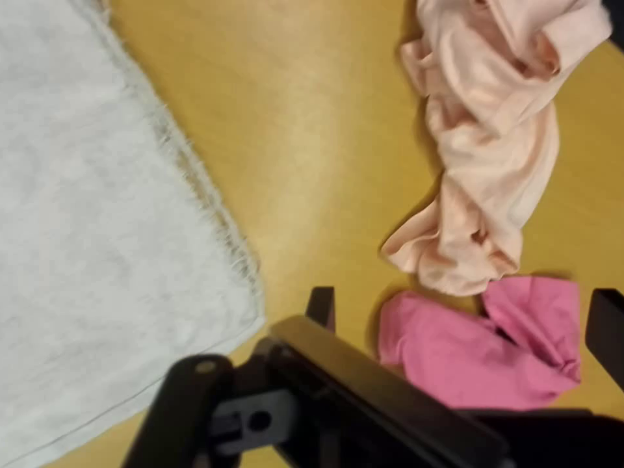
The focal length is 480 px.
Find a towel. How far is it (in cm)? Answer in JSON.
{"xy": [85, 195], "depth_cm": 32.1}
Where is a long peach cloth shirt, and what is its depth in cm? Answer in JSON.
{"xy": [489, 137], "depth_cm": 42.1}
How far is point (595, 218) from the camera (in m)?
0.566
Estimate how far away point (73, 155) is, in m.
0.309
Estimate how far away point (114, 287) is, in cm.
35.2
